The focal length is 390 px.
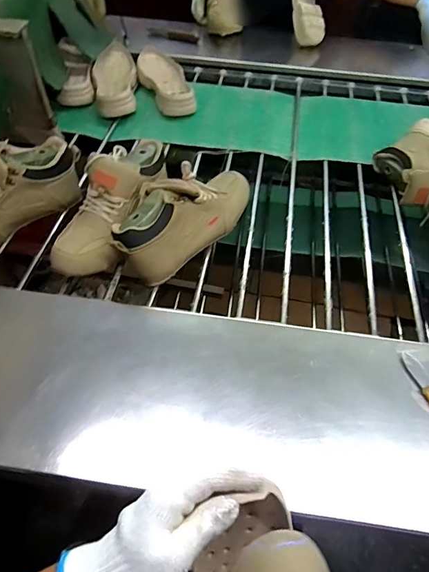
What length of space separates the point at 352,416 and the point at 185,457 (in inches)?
8.17

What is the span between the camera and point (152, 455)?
0.45m

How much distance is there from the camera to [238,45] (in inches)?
44.12

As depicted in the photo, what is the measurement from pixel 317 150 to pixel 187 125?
0.997 feet

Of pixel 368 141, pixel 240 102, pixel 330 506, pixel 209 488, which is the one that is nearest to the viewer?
pixel 209 488

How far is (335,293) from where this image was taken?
1024 mm

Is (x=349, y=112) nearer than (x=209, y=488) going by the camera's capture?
No

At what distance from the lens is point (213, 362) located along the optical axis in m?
0.52

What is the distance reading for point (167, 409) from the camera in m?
0.48

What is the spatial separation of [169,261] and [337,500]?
387mm

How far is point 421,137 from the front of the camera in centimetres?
77.1

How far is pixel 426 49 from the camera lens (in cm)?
113.5

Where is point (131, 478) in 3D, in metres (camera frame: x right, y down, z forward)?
(-0.092, 0.215, 0.438)

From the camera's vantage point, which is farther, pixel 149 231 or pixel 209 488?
pixel 149 231

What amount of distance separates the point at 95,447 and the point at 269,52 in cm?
114.0

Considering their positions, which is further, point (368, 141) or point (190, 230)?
point (368, 141)

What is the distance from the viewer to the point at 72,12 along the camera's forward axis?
0.98 m

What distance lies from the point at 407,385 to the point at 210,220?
0.38 metres

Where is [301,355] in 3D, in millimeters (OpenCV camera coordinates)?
(117, 94, 527)

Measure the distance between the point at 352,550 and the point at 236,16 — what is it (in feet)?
4.63

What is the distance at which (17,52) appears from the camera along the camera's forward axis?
697 mm

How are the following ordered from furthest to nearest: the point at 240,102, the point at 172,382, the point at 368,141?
the point at 240,102 → the point at 368,141 → the point at 172,382

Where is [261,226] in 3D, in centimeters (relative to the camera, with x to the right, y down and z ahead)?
(13.9, -17.6, 115.9)
